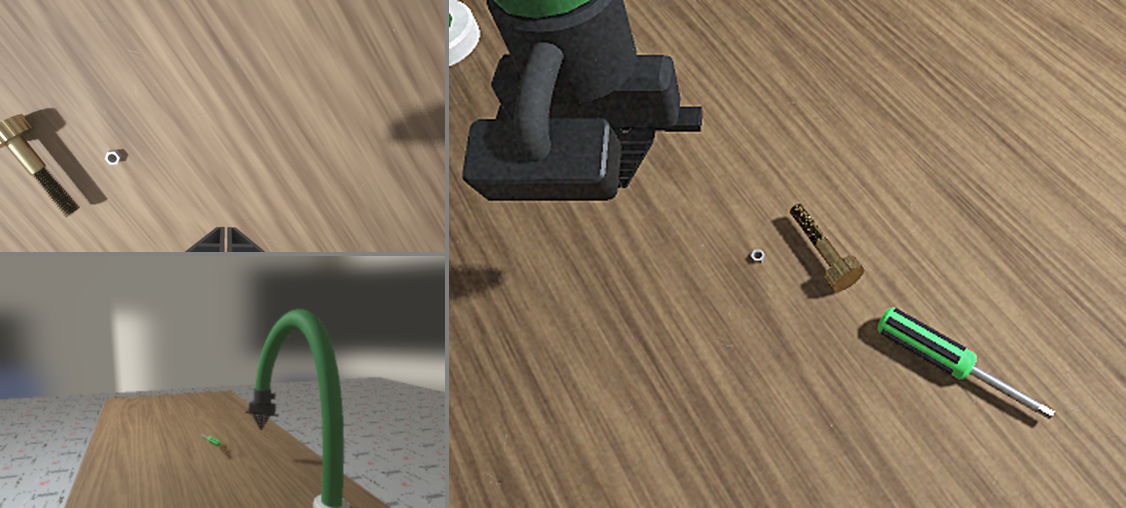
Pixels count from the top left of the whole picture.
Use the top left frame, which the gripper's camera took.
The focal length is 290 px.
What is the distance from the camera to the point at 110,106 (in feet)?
0.682

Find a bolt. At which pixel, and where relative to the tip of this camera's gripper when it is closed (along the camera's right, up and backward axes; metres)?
(33, 162), offset (-0.131, 0.018, -0.091)

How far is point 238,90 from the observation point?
202mm

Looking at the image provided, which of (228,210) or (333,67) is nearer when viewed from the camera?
(333,67)

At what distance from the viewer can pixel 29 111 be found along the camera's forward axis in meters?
0.211

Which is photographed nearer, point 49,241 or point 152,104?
point 152,104

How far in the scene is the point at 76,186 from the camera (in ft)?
0.739

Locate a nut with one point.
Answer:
[110, 159]

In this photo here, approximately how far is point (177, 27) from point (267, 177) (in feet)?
0.409

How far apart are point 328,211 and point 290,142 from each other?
0.212 feet

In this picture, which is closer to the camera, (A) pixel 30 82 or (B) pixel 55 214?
(A) pixel 30 82

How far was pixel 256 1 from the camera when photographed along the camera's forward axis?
0.614 ft

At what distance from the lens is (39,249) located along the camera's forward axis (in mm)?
241

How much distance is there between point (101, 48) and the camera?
198 mm

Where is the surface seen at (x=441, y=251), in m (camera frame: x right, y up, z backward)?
(0.173, -0.100, -0.231)

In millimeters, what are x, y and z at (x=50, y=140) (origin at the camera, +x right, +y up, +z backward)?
(-127, -11, -216)

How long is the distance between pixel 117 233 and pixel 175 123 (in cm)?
10.5

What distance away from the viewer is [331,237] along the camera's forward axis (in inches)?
9.07

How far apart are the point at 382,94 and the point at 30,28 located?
0.243 metres
